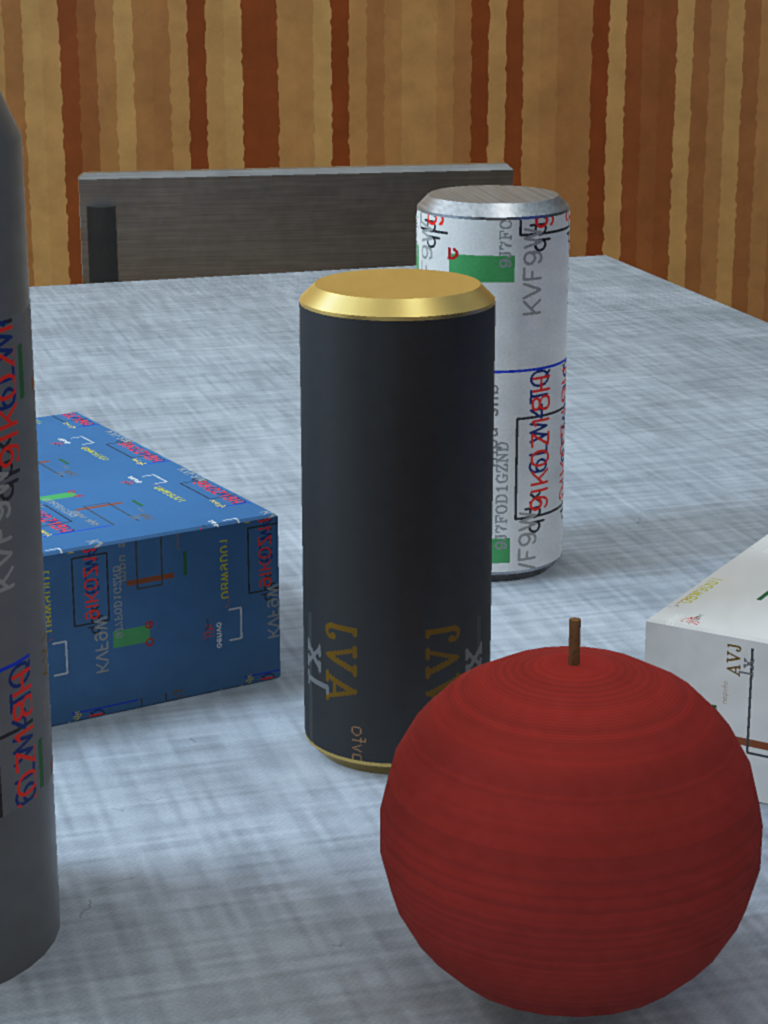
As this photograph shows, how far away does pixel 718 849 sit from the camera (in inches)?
17.16

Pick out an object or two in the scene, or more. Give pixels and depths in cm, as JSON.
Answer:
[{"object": "can", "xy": [393, 500], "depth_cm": 56.3}]

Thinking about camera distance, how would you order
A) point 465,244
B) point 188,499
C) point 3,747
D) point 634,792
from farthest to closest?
point 465,244
point 188,499
point 3,747
point 634,792

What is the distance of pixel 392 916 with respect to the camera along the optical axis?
1.670 feet

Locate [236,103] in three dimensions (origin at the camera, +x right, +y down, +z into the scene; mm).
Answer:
(-258, -713, 3702)

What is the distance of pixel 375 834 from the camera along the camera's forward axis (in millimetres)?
553

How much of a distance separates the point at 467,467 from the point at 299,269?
59.57 inches

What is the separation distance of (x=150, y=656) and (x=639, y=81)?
10.889 ft

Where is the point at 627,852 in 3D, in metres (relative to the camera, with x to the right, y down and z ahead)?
(0.049, 0.068, 0.426)

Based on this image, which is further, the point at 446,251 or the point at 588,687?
the point at 446,251

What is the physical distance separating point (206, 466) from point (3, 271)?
45.7 centimetres

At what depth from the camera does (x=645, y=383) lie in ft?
3.431

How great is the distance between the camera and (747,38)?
12.523ft

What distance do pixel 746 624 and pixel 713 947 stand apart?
0.142 meters

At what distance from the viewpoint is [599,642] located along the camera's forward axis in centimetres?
69.1

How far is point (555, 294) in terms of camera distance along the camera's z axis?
0.727m

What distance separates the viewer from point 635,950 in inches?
16.98

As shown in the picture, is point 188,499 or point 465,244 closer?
point 188,499
